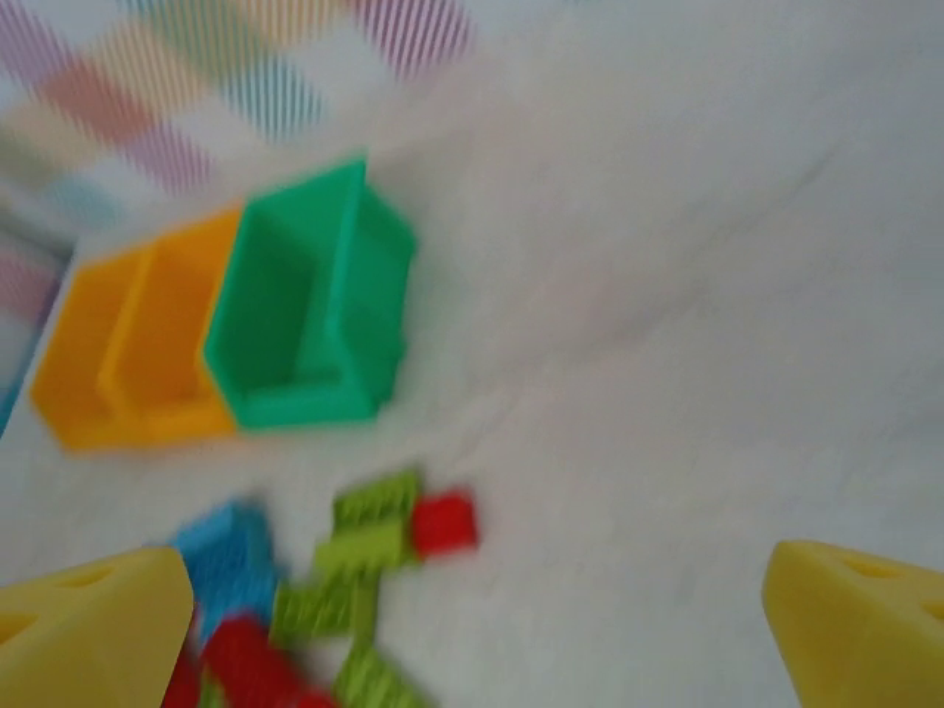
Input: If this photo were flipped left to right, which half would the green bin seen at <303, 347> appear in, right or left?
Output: right
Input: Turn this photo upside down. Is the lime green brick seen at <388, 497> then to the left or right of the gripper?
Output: right
